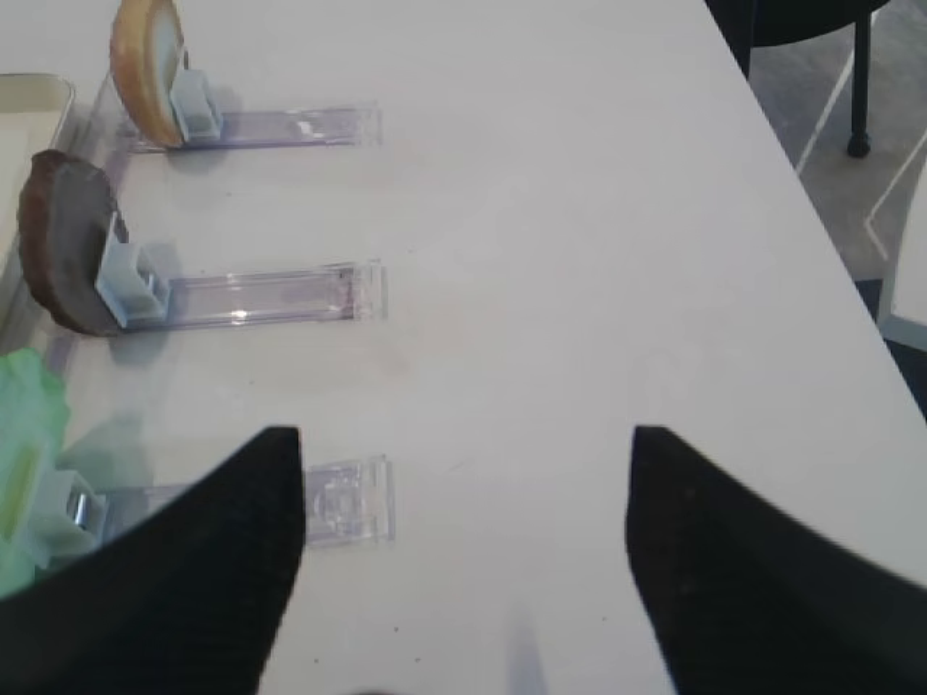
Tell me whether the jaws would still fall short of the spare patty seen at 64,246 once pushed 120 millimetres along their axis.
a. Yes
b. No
a. Yes
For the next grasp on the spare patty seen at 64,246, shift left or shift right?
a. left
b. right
a. left
